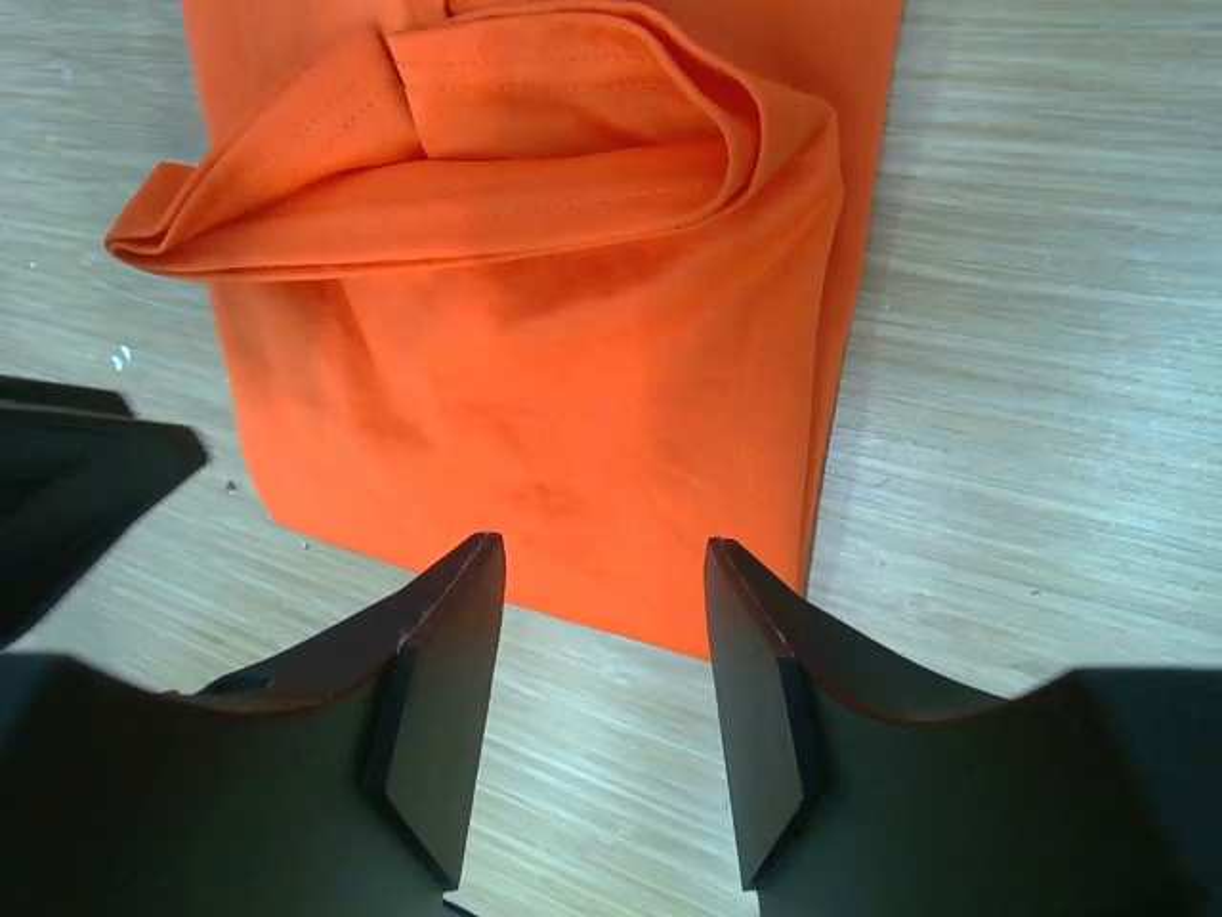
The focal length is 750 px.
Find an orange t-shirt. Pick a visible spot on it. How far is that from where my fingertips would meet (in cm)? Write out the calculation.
Where the fingertips would meet: pixel (599, 548), depth ≈ 14.9 cm
Orange t-shirt: pixel (527, 253), depth ≈ 18.1 cm
Ahead = object depth − fingertip depth = 18.1 − 14.9 = 3.2 cm
Right of the fingertips ≈ -1.8 cm
Down from the fingertips ≈ -6.8 cm
Distance = √(ahead² + right² + down²) = √(3.2² + (-1.8)² + (-6.8)²) = 7.7 cm
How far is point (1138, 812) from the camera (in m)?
0.032
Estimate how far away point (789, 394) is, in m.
0.194
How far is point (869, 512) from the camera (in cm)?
21.5
